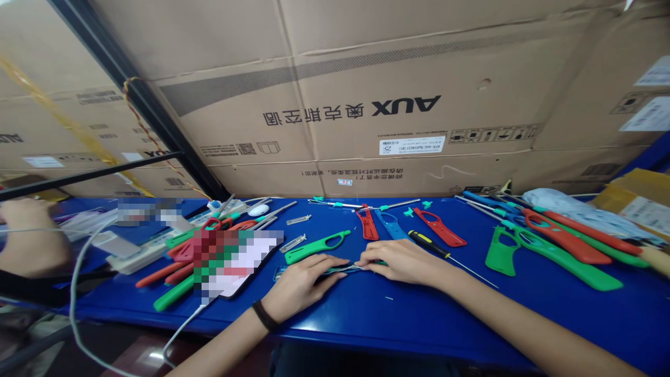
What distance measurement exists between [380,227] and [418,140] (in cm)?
28.2

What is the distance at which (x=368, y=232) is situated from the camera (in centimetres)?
37.4

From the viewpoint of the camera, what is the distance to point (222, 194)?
1.949 ft

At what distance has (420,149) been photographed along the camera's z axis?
1.331 feet

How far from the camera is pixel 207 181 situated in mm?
542

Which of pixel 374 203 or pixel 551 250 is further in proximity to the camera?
pixel 374 203

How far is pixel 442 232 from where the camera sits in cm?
36.6

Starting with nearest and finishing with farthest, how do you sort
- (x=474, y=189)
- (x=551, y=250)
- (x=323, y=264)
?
(x=323, y=264) < (x=551, y=250) < (x=474, y=189)

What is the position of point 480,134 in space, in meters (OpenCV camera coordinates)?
(0.307, -0.157, 0.369)

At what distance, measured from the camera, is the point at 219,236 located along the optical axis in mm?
407

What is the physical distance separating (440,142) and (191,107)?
60.8cm

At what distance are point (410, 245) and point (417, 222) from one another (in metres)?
0.166

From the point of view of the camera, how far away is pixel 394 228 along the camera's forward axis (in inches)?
15.34

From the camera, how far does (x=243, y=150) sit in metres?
0.468

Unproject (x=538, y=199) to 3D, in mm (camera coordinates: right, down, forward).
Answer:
(484, 34, 413)

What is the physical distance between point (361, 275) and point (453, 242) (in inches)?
8.13

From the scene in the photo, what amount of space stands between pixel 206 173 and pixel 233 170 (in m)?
0.086

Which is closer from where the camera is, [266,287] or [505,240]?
[266,287]

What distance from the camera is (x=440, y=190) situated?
0.495 m

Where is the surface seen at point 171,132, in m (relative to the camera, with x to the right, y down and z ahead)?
(-0.453, -0.198, 0.450)

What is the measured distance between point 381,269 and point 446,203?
32.9cm

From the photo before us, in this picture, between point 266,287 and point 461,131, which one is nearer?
point 266,287

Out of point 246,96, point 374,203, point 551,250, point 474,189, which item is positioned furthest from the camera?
point 374,203
